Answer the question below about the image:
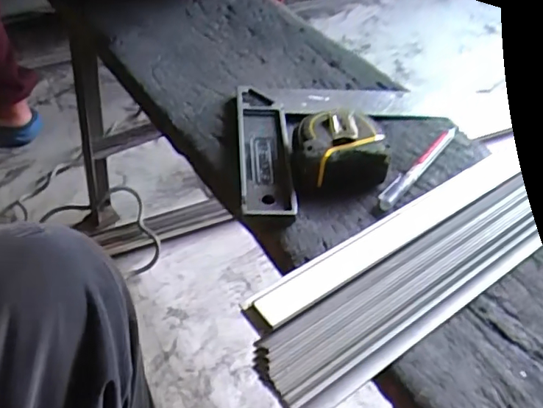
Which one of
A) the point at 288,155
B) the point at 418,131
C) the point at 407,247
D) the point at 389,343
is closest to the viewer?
the point at 389,343

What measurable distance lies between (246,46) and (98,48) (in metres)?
0.181

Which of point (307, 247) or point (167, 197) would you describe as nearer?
point (307, 247)

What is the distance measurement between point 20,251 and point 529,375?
33.3 cm

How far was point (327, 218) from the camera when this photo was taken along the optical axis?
17.72 inches

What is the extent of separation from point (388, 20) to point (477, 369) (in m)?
1.228

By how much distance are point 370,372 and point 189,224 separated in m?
0.624

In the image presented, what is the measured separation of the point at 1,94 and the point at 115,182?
0.274 m

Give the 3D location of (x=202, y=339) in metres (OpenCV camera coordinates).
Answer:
(-0.103, 0.203, 0.808)

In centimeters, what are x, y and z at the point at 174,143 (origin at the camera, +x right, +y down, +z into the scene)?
(-9.8, -6.1, 54.6)

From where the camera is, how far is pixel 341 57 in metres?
0.619

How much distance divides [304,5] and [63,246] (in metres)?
1.309

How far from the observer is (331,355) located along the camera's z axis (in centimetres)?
35.1

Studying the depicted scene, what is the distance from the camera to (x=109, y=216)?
953 millimetres

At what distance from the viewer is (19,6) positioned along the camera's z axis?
111.6 centimetres

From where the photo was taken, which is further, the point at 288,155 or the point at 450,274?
the point at 288,155

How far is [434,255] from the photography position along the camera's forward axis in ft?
1.354

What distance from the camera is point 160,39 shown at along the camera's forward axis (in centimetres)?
62.1

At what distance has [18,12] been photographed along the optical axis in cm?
114.0

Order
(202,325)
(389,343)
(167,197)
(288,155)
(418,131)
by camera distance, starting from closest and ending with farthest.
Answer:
(389,343) → (288,155) → (418,131) → (202,325) → (167,197)

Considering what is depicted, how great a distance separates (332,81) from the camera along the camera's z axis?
1.933ft

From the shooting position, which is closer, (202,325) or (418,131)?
(418,131)

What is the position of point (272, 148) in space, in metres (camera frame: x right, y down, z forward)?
(0.001, -0.051, 0.498)
